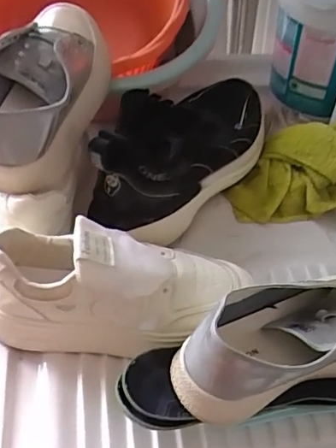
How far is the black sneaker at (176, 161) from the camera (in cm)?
61.3
